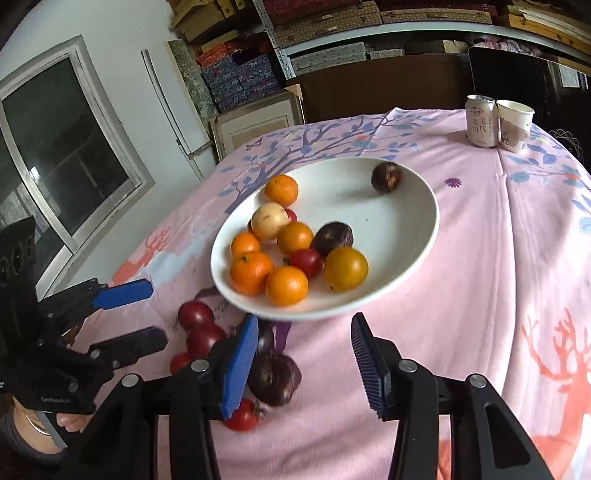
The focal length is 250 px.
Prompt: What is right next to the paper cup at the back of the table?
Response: a drink can

Prompt: How far away does the point at (184, 235) sit from the point where this was shot? Measure in millimetres.
Response: 411 mm.

Prompt: What is the distance between the camera and the drink can at pixel (480, 121)? Measure in millimetres.
Response: 296 mm.

Prompt: What's the as-the-crow-flies distance from the point at (359, 266) to the white plate at pixel (416, 209)? Measure in millimetres.
Response: 103 mm.

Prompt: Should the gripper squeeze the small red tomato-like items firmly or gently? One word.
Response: gently

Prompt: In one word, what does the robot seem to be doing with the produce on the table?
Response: sorting

Prompt: Figure out the depth difference between the point at (230, 116) and the closer white plate at pixel (416, 209)
Measure in millimetres.
Response: 1126 mm.

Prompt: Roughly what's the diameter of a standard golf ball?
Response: about 43 mm

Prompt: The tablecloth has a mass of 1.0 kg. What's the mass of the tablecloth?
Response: 1.0 kg

